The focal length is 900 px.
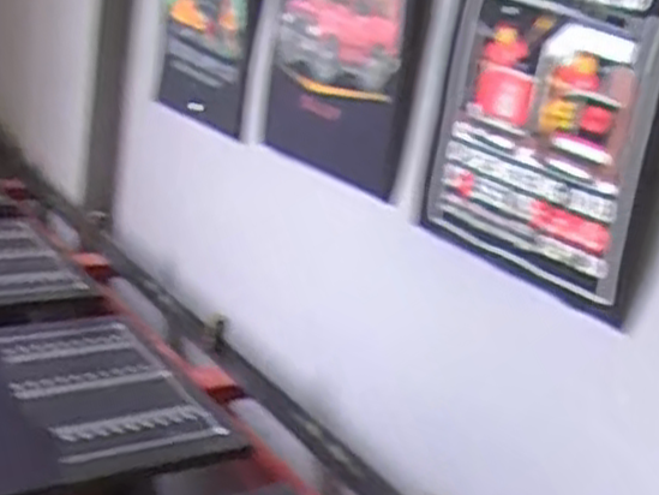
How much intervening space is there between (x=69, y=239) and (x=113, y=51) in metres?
0.55

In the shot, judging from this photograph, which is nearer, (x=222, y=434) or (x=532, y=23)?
(x=532, y=23)

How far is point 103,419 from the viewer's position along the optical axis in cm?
109.6

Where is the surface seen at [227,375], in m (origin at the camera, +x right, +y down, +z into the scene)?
(-0.145, 0.180, 1.280)

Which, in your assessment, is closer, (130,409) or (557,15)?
(557,15)

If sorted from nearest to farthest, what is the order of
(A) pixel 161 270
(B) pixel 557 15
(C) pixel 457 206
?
(B) pixel 557 15
(C) pixel 457 206
(A) pixel 161 270

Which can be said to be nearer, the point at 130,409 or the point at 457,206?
the point at 457,206

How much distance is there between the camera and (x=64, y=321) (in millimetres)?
1358

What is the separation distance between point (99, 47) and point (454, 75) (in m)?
1.23

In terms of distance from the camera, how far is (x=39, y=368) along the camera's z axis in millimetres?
1201

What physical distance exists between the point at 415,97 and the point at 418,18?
9.1 centimetres

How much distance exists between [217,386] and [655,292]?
24.99 inches

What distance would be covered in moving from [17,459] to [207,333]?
38.4cm

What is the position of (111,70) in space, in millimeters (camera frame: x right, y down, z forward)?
(-527, -427, 2140)

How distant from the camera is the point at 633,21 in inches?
32.67

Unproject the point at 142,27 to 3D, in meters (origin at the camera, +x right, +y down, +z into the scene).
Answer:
(-0.351, -0.413, 1.665)

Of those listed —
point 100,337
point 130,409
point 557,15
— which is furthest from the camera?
point 100,337

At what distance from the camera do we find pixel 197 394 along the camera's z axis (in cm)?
121.1

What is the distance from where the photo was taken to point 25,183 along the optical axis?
76.35 inches

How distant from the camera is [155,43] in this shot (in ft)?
5.32

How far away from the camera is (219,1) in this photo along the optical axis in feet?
4.61

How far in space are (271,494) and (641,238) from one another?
47.5 centimetres

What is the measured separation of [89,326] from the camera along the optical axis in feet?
4.43
